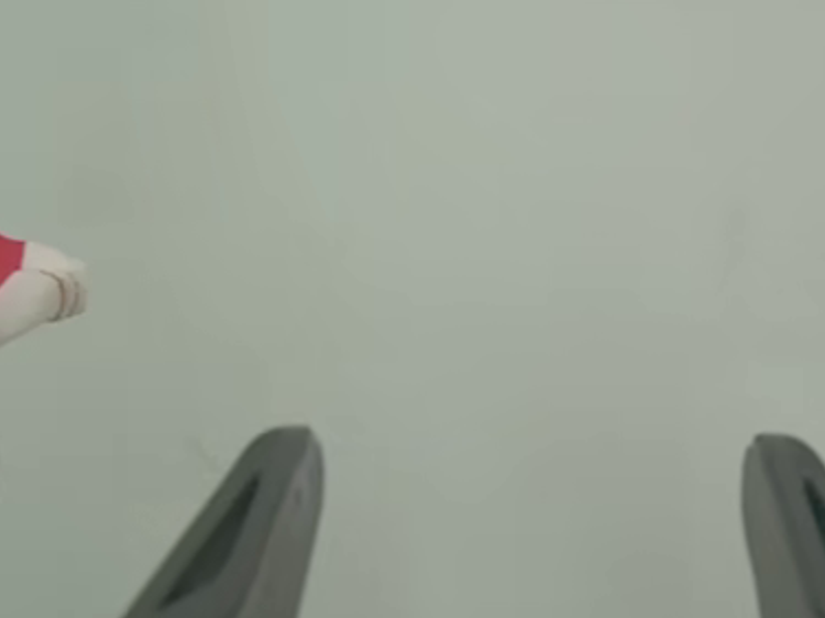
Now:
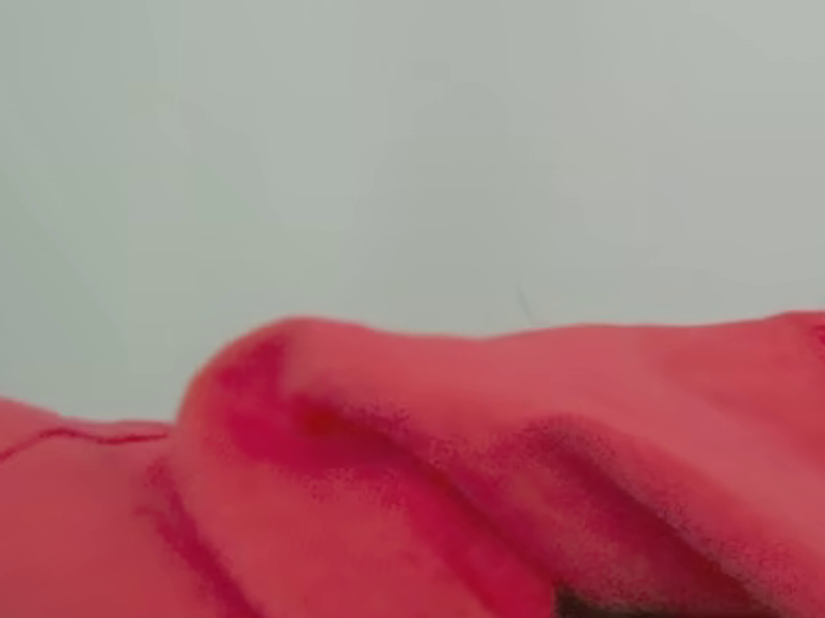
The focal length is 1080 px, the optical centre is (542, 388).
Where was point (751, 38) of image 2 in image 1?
[350, 211]
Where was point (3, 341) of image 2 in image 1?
out of view
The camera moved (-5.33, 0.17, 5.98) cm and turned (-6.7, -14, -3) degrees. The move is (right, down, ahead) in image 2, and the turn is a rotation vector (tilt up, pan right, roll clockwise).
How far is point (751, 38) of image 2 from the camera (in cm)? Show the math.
In image 1: (350, 211)
Lens distortion: small
Corrected for the turn = (350, 211) rotated by (6.7, 14, 3) degrees = (628, 78)
Disparity in x = 628 − 751 = -123 px
Pixels from centre = 628 − 542 = 86 px
Depth = (focal length × move right − pixels from centre × move ahead) / disparity = (1080 × (-5.33) − 86 × 5.98) / (-123) = (-5756.4 − 514.28) / (-123) = -6270.68 / (-123) = 51.0 cm
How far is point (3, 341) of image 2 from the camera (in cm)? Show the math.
In image 1: out of view, so can't triangulate
Depth ≈ 83.3 cm
